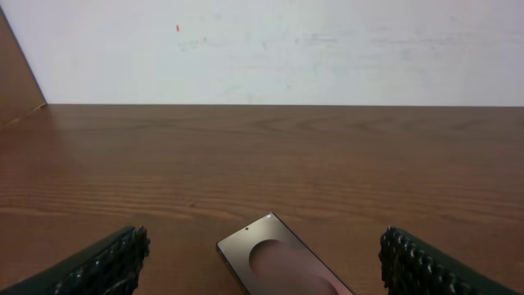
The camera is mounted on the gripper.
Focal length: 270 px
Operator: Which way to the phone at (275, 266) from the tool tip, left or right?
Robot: Right, no doubt.
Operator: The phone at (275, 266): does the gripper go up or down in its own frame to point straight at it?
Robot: Go down.
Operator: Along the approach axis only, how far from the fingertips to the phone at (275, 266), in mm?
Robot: 111 millimeters along the approach axis.
